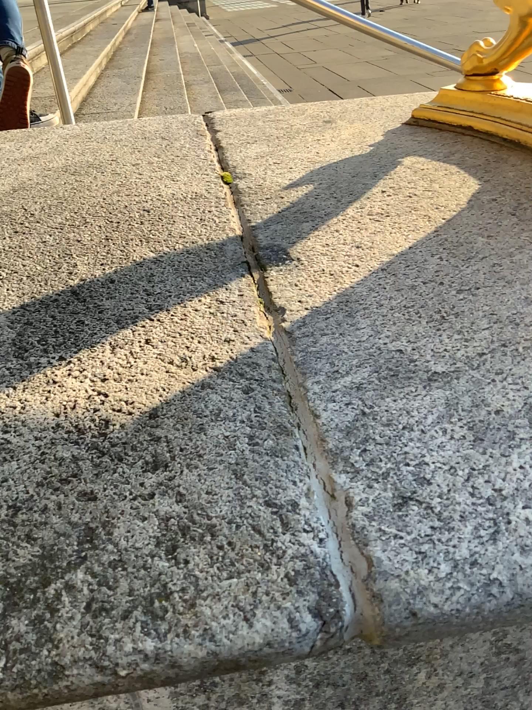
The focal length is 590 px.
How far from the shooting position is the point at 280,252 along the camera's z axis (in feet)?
2.34

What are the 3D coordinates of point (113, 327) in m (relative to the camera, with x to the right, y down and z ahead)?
(-0.15, -0.02, 0.59)

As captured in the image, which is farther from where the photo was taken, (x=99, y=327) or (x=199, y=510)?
(x=99, y=327)

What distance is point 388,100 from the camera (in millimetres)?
1473

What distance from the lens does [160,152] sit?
3.79 feet

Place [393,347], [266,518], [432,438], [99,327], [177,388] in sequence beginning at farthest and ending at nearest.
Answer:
[99,327] > [393,347] > [177,388] > [432,438] > [266,518]

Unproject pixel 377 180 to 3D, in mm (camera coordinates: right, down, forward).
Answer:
(173, -257, 905)

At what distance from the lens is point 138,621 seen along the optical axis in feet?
1.11

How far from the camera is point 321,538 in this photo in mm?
376

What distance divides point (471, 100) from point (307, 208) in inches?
21.7

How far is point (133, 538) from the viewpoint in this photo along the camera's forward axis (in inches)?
15.1

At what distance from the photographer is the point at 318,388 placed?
50 cm

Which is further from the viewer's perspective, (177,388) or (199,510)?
(177,388)

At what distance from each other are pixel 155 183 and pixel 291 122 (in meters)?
0.49

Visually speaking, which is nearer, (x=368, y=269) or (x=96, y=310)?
(x=96, y=310)

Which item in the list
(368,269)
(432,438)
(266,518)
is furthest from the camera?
(368,269)

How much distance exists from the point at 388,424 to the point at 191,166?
2.44 feet

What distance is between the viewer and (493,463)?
42 centimetres

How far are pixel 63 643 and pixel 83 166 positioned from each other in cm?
93

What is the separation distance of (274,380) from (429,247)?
308 mm

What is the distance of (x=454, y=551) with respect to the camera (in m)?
0.36

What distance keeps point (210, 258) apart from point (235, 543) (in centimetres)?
41

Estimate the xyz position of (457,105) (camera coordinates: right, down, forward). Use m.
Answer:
(0.38, -0.47, 1.15)
